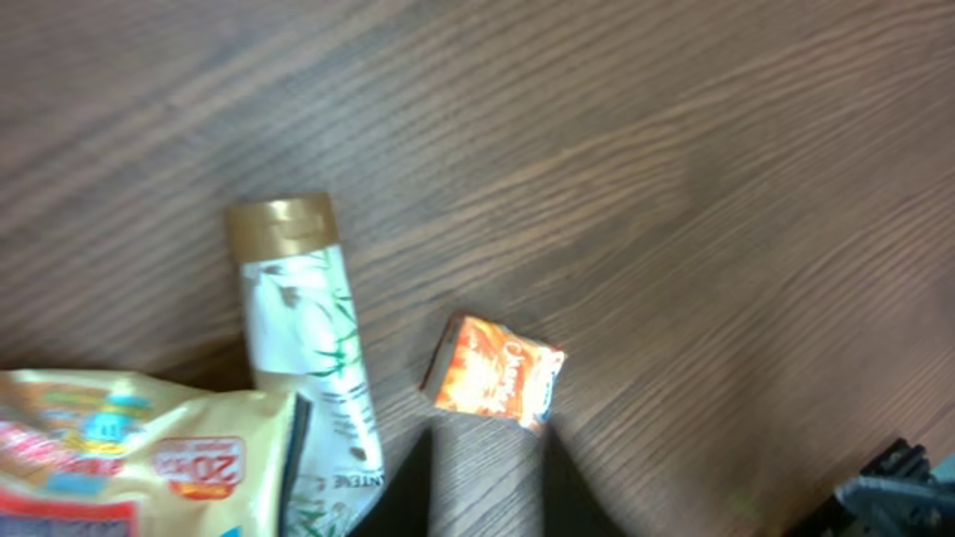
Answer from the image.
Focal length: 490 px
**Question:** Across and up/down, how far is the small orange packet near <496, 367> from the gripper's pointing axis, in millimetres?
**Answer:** Right by 10 mm, down by 93 mm

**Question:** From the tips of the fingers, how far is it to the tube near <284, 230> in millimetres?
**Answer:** Around 153 mm

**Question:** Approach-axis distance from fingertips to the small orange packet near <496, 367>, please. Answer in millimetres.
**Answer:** Around 145 mm

